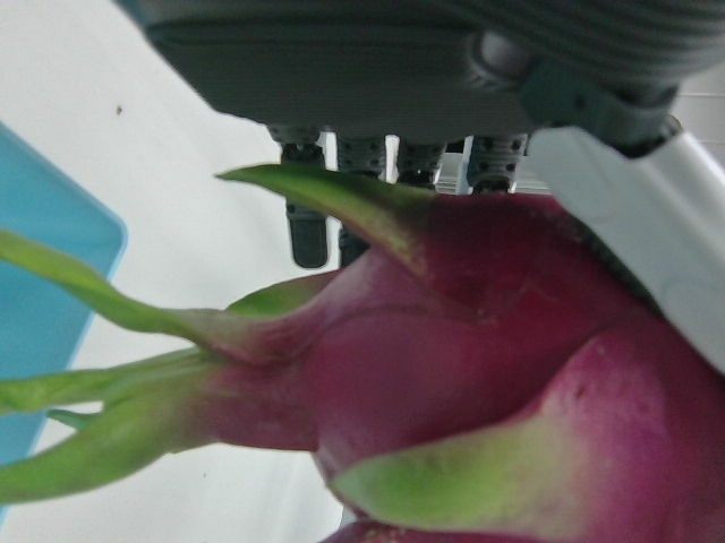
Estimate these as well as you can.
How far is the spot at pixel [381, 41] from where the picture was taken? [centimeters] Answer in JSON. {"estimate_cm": 7.6}
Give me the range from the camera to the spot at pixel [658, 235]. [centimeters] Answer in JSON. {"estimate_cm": 7.6}
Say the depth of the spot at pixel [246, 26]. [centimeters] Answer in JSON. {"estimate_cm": 7.7}
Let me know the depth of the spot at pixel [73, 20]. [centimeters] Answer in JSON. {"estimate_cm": 37.4}
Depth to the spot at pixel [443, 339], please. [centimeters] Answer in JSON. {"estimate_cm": 9.6}
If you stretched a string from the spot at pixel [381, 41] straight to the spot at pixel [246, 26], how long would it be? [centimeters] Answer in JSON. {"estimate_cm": 2.0}
